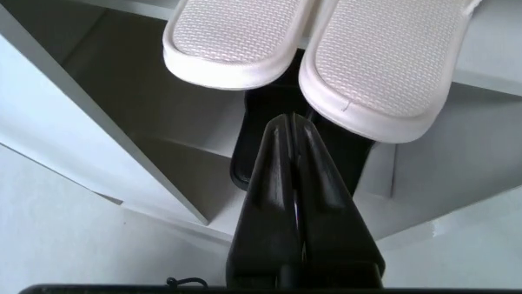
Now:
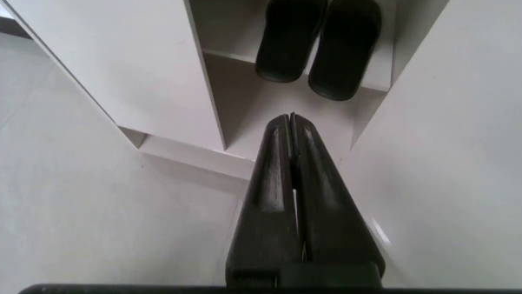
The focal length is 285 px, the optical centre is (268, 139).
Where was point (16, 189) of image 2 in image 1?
out of view
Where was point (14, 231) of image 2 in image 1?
out of view
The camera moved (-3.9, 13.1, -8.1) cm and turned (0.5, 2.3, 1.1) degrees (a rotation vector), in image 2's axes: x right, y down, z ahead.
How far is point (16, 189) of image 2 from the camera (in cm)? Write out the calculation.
Same point in image 1: out of view, so can't triangulate
Depth by eye ≈ 75.0 cm
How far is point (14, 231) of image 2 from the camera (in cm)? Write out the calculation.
Same point in image 1: out of view, so can't triangulate
Depth by eye ≈ 71.7 cm
